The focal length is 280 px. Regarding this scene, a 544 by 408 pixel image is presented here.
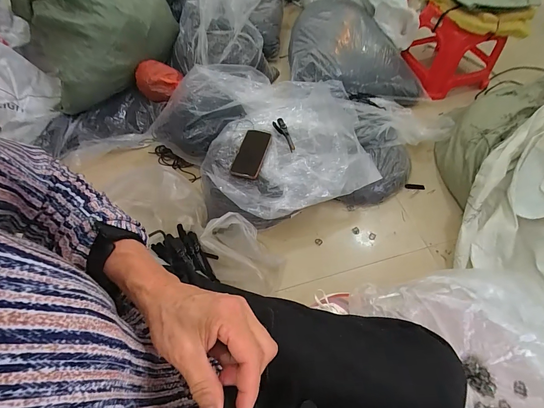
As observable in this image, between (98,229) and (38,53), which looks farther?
(38,53)

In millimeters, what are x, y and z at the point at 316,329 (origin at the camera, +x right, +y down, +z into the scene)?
(53, 152, 341)

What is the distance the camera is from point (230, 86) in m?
0.936

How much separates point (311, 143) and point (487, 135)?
20.97 inches

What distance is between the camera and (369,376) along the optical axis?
1.020 feet

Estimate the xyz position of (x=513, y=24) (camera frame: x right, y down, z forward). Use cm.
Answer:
(90.1, -67.0, 105.2)

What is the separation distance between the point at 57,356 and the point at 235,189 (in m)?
0.615

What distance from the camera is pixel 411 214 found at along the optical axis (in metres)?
0.892

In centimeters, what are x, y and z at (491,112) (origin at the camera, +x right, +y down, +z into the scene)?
(71.0, -29.5, 91.0)

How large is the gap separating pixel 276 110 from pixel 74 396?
0.864 metres

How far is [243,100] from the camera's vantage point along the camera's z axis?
3.028 ft

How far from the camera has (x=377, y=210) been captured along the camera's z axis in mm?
895

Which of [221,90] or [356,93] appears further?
[356,93]

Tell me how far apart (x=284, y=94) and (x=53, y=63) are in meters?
0.866

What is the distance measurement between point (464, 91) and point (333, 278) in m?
1.084

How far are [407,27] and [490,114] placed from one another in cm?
58.7

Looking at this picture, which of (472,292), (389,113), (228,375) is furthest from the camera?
(389,113)

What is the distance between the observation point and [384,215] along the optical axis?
888 millimetres

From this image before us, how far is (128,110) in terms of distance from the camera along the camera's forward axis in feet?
3.419

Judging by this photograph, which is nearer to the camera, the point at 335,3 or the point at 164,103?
the point at 164,103

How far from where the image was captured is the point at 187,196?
80.1cm

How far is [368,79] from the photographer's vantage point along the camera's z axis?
114.9 cm

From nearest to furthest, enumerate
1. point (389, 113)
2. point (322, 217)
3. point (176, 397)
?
1. point (176, 397)
2. point (322, 217)
3. point (389, 113)
